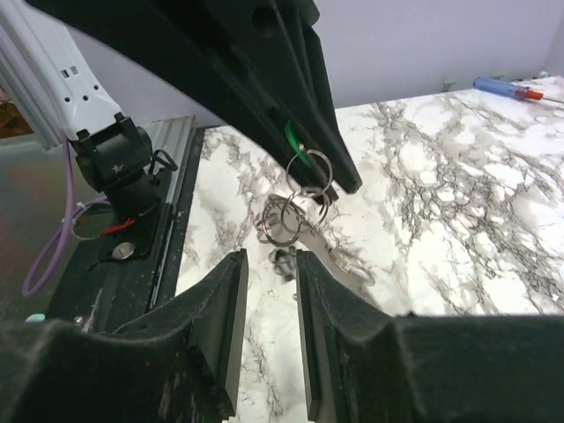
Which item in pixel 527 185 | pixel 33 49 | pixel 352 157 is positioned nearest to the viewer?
pixel 33 49

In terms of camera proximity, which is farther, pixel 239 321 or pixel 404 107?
pixel 404 107

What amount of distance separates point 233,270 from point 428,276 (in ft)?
1.047

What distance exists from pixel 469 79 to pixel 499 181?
360mm

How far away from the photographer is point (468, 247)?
39.9cm

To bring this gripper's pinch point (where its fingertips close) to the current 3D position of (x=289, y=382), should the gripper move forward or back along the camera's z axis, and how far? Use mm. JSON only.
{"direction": "forward", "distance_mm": 166}

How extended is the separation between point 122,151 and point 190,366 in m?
0.421

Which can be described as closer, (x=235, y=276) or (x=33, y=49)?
(x=235, y=276)

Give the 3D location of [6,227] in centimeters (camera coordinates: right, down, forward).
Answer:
(-43.8, 2.2, 53.7)

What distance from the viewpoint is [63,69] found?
1.205 feet

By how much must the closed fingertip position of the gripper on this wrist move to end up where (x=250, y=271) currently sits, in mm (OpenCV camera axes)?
(-35, 50, 265)

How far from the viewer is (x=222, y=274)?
4.38 inches

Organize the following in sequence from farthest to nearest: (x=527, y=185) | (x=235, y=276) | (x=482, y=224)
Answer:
(x=527, y=185)
(x=482, y=224)
(x=235, y=276)

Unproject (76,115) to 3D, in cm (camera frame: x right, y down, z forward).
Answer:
(-23.5, -11.1, 38.5)

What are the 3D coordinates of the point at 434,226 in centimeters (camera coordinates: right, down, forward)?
(18.7, 1.6, 42.8)

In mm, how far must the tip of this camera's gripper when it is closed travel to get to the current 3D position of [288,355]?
219

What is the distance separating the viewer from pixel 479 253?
0.390m

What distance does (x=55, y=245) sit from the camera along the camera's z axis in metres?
0.490

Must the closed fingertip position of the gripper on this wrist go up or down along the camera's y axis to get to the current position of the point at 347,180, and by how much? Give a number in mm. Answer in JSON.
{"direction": "up", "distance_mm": 34}

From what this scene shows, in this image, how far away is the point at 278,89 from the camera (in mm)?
122

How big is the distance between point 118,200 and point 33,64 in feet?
0.605

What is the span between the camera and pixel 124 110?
72.0cm

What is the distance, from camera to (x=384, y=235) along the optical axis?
42.8 cm

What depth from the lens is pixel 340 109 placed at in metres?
0.680

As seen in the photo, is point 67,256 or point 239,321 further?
point 67,256

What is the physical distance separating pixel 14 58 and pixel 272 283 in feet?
1.961

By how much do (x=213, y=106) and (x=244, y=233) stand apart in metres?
0.347
